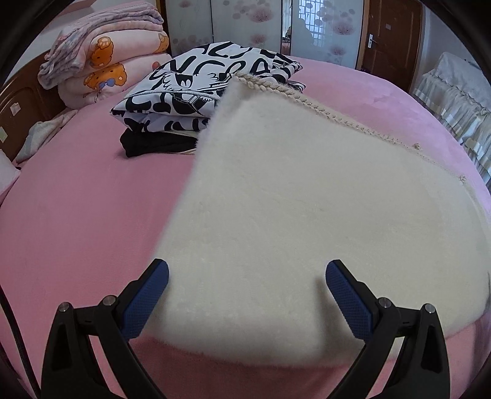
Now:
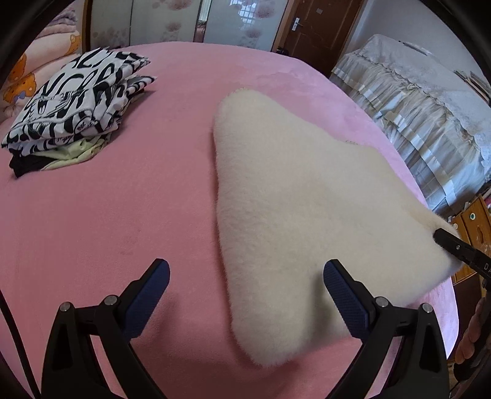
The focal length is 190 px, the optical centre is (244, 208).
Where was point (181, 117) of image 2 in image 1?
hidden
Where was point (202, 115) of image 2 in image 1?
hidden
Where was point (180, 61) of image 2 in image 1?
[298, 73]
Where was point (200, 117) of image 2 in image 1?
hidden
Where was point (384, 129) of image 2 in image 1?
[465, 157]
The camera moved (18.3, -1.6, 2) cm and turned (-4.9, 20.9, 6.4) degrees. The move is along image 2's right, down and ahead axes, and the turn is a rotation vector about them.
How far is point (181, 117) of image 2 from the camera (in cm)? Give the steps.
Match in image 1: hidden, so can't triangulate
Depth by eye: about 30.1 cm
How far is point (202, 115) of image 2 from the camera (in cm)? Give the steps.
Match in image 1: hidden, so can't triangulate
Depth by eye: about 31.7 cm
